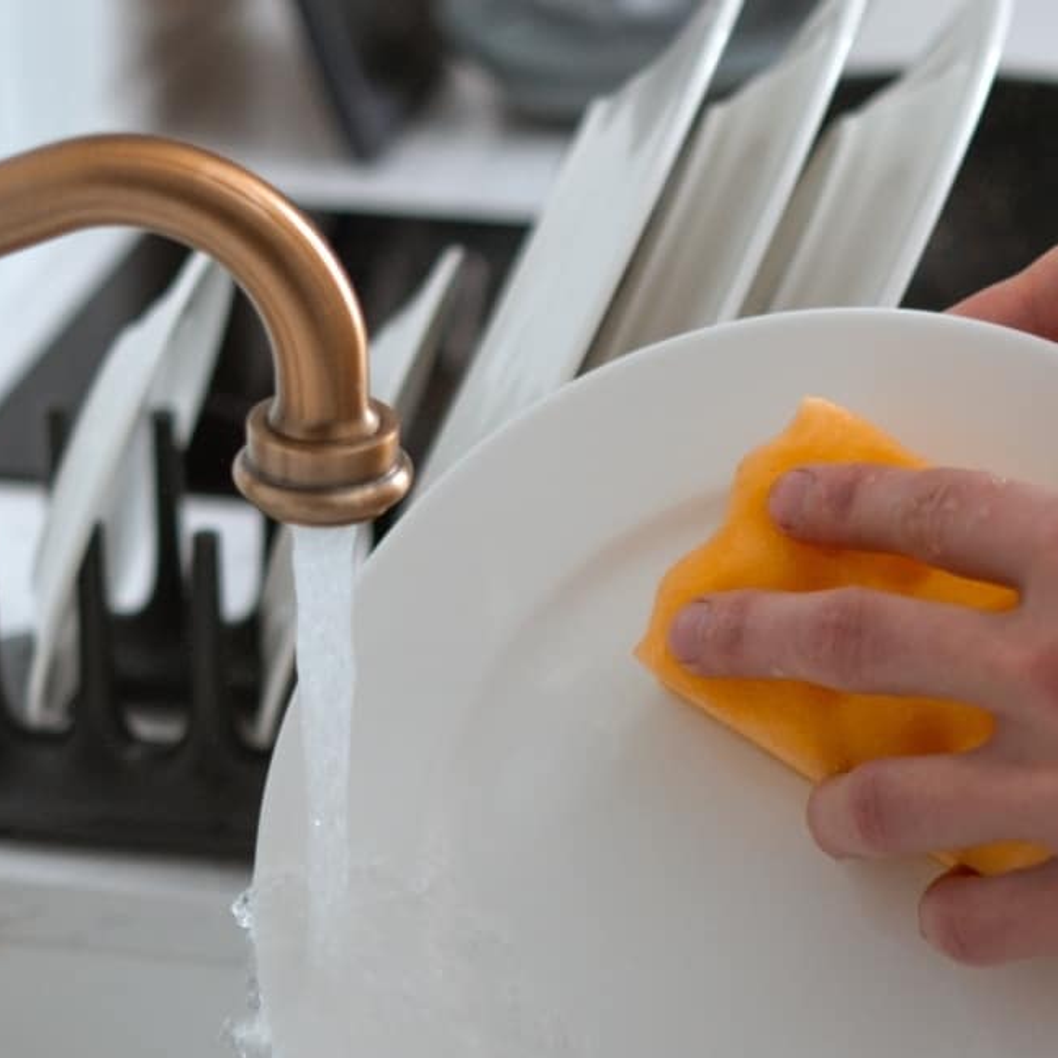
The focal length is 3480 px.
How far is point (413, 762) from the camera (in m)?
0.805
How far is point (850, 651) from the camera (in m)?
0.747
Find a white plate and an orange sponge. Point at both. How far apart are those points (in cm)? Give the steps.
White plate: at (120, 464), depth ≈ 95.3 cm
Orange sponge: at (819, 569), depth ≈ 78.4 cm
Gap across the image ≈ 19.0 cm
Depth gap = 95.3 - 78.4 = 16.9 cm
Total distance = √(gap across the image² + depth gap²) = √(19.0² + 16.9²) = 25.4 cm
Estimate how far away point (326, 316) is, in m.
0.648
